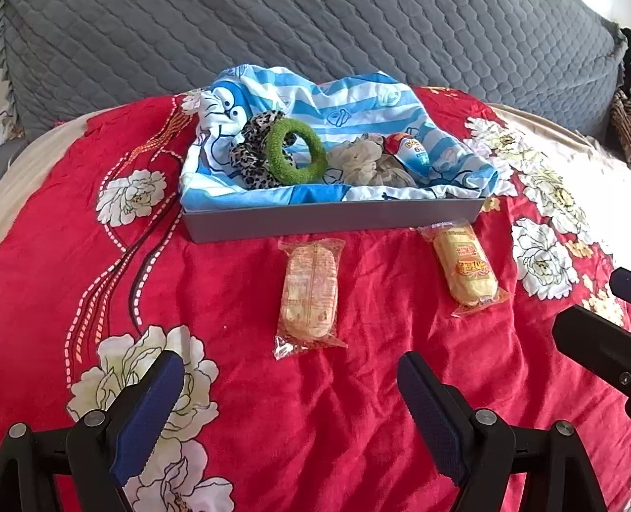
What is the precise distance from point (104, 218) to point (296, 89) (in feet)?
0.964

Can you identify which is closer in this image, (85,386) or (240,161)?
(85,386)

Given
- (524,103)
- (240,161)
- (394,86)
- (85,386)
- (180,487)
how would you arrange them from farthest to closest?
(524,103)
(394,86)
(240,161)
(85,386)
(180,487)

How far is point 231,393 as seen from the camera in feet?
0.623

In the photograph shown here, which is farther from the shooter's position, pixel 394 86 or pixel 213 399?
pixel 394 86

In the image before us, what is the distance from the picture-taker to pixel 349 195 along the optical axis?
0.894 ft

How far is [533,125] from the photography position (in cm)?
58.6

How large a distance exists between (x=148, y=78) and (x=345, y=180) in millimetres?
527

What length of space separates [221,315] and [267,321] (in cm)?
3.8

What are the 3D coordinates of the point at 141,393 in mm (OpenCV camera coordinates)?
(-53, 42, 76)

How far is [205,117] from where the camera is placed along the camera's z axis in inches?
12.51

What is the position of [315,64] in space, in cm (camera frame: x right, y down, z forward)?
(0.7, -41.9, 57.2)

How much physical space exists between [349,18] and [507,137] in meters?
0.408

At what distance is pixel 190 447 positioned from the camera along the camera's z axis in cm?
15.4

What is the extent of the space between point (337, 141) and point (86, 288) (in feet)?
1.122

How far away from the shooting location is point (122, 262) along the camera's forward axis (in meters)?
0.241

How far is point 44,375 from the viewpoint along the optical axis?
159 millimetres

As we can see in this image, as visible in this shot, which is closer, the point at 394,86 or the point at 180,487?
the point at 180,487

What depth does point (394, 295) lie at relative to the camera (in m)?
0.246

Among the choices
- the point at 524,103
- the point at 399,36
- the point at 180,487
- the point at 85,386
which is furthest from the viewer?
the point at 524,103

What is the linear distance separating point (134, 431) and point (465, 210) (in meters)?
0.320

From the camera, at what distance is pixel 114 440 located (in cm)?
5.4

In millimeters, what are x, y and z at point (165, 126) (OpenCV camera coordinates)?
(-225, -202, 397)
